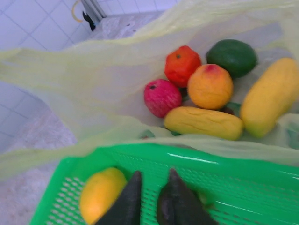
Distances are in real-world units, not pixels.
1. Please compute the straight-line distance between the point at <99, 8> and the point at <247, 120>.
About 68.5 cm.
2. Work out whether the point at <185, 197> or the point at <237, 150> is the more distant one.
The point at <237, 150> is deeper.
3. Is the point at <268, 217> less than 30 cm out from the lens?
Yes
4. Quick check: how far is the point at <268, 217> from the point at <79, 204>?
approx 26.0 cm
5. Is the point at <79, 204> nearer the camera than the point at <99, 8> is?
Yes
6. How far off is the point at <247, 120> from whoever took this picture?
Depth: 24.5 cm.
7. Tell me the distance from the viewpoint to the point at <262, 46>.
About 34.5 cm from the camera.
